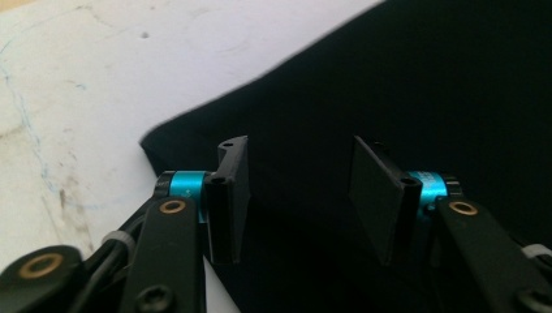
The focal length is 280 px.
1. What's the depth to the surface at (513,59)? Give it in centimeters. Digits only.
19.5
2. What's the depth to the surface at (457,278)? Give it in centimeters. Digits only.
5.8
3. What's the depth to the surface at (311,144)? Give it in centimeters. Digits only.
16.3
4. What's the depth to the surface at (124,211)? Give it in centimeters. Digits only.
14.3
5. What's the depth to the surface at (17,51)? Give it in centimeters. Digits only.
20.0
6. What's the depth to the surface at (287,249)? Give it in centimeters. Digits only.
12.1
